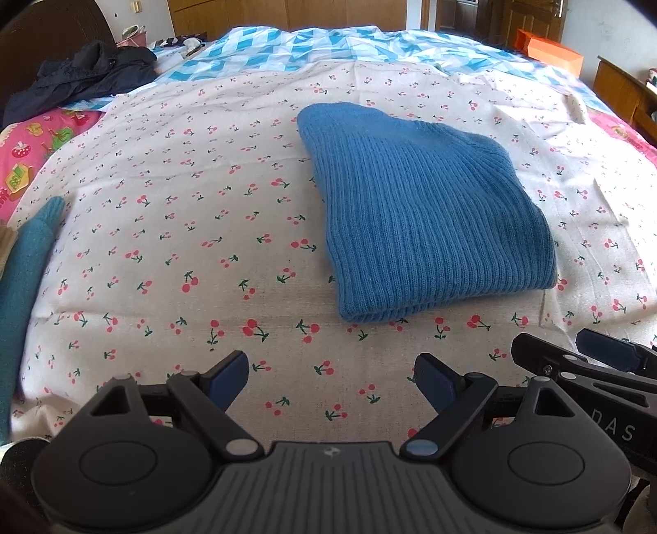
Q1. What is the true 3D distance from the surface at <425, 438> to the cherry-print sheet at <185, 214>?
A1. 0.280 meters

